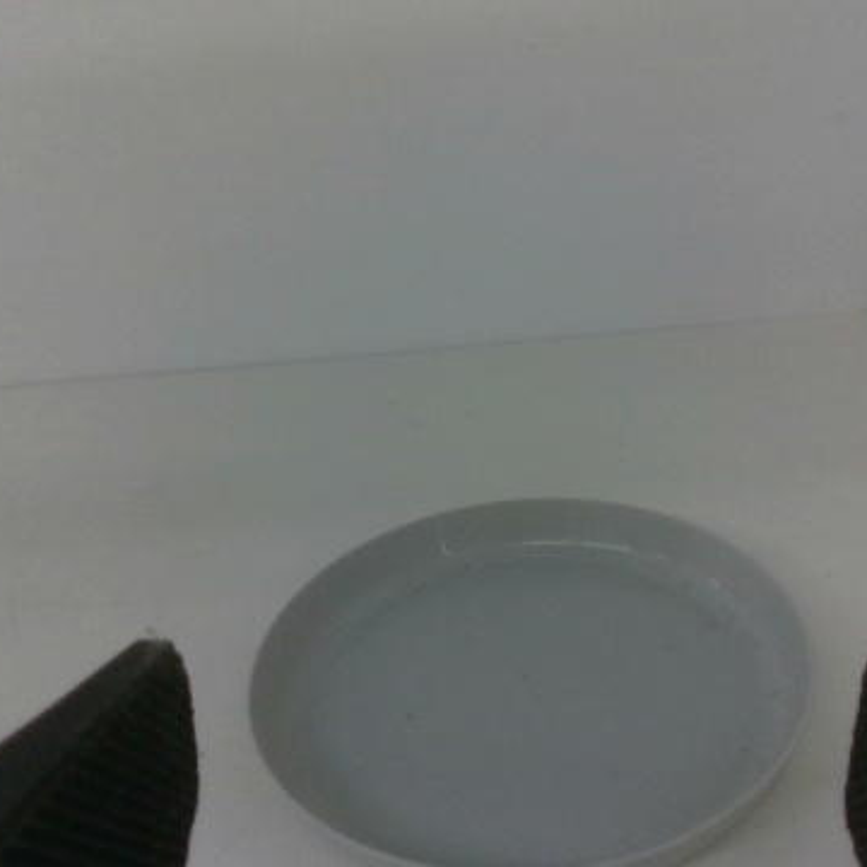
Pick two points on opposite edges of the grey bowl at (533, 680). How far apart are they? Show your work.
Actual size ≈ 18.3 cm
Opposite edges: (251, 682), (812, 682)
Size in pixels = 812 − 251 = 561 px
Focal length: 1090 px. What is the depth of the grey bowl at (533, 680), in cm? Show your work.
Distance = focal length × actual size / size in pixels = 1090 × 18.3 / 561 = 35.6 cm
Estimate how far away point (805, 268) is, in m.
0.63
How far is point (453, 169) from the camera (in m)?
0.60
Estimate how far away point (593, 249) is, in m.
0.62
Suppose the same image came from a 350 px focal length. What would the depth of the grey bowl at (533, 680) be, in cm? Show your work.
Distance = focal length × actual size / size in pixels = 350 × 18.3 / 561 = 11.4 cm
